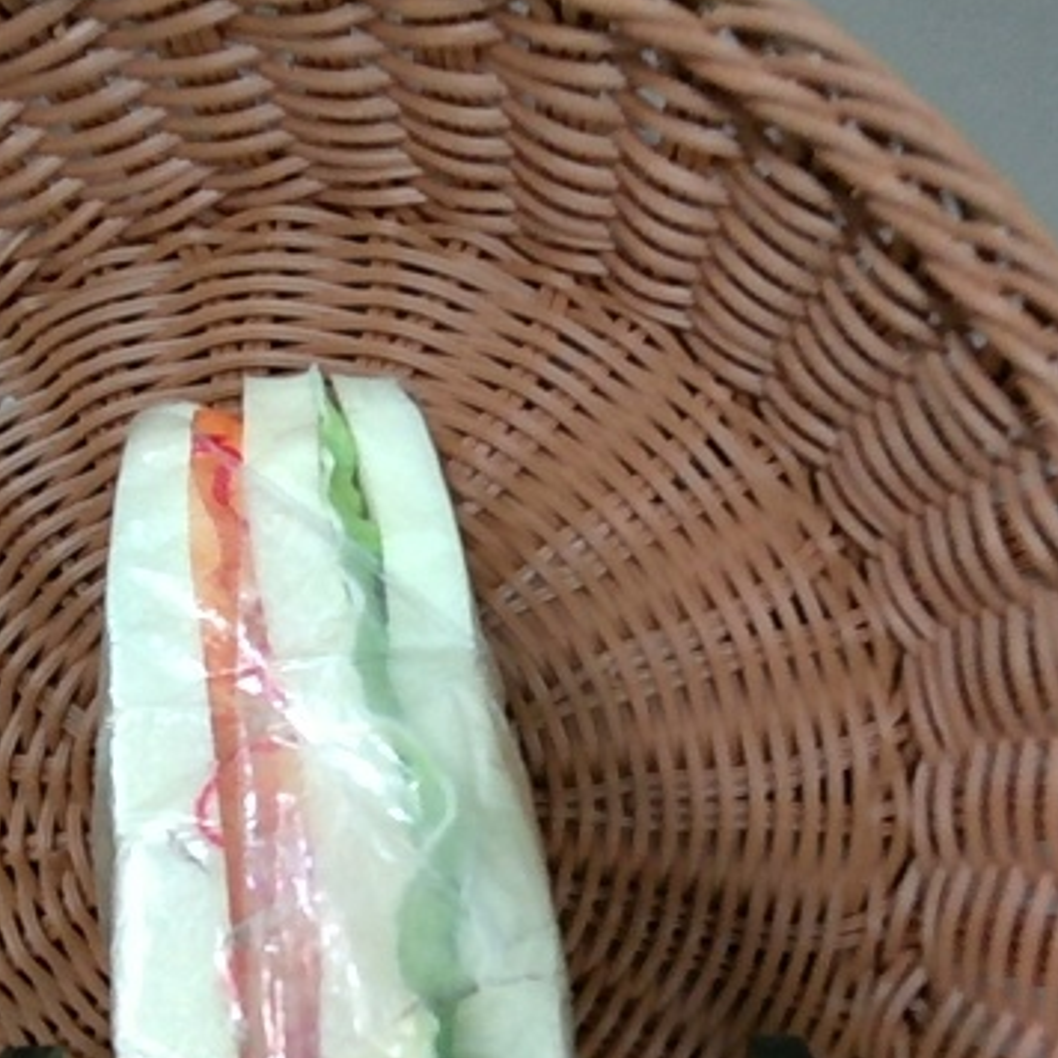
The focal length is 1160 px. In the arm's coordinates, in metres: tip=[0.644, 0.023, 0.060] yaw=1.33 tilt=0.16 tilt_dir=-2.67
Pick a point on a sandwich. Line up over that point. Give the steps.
Sandwich: pixel (322, 916)
Where the gripper would land: (399, 1004)
Error right in the image ≈ 0.000 m
Error up in the image ≈ 0.025 m
Image right, in the arm's axes = (cos(yaw), sin(yaw)) = (cos(1.33), sin(1.33)) = (0.238, 0.971)
Image up, in the arm's axes = (-sin(yaw), cos(yaw)) = (-0.971, 0.238)
Move = error right × image right + error up × image up = 0.000 × (0.238, 0.971) + 0.025 × (-0.971, 0.238) = (-0.024, 0.006) m
Target = tip + move = (0.644, 0.023) + (-0.024, 0.006) = (0.620, 0.029) m
Length of the move = √((-0.024)² + 0.006²) = 0.025 m
Already lined up (within 0.02 m)? 0.025 ≥ 0.02, so no
